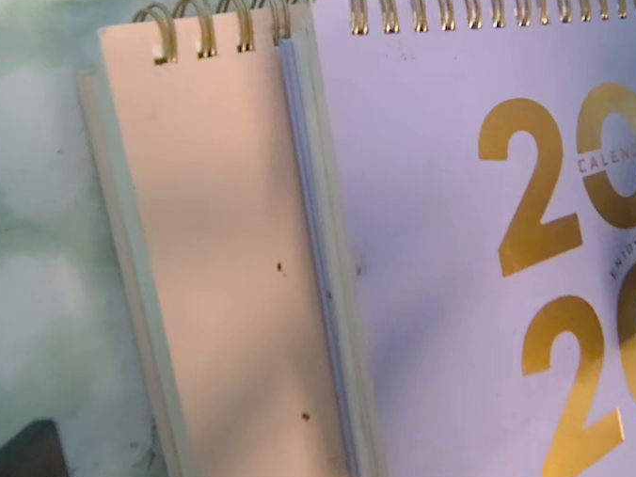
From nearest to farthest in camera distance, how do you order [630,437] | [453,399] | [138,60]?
[138,60]
[453,399]
[630,437]

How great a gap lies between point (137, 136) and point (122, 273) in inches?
1.01

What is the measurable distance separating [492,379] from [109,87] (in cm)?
9.5

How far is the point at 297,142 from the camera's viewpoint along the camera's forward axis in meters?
0.125

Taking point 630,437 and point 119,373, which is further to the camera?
point 630,437

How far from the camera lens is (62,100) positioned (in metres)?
0.121

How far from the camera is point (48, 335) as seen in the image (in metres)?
0.122

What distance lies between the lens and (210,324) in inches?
4.73

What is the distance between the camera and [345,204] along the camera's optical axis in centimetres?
12.0

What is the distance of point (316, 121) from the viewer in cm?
12.0

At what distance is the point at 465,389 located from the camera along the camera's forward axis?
0.135 meters

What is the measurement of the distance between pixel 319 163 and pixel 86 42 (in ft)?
0.168

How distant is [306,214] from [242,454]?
0.042 meters

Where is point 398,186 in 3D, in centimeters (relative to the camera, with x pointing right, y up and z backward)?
(1.7, 1.0, -12.6)

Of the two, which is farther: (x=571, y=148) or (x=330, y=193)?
(x=571, y=148)

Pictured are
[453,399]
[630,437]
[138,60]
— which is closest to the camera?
[138,60]

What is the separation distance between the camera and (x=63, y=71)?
12.0 centimetres

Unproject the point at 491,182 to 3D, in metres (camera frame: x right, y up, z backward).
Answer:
(0.039, 0.012, -0.139)

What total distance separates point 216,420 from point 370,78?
0.213 feet

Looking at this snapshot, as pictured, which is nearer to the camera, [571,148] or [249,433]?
[249,433]

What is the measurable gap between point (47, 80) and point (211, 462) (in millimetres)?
71

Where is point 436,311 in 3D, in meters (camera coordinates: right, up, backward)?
(0.024, -0.013, -0.131)

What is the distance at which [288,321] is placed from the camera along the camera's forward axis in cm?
12.8
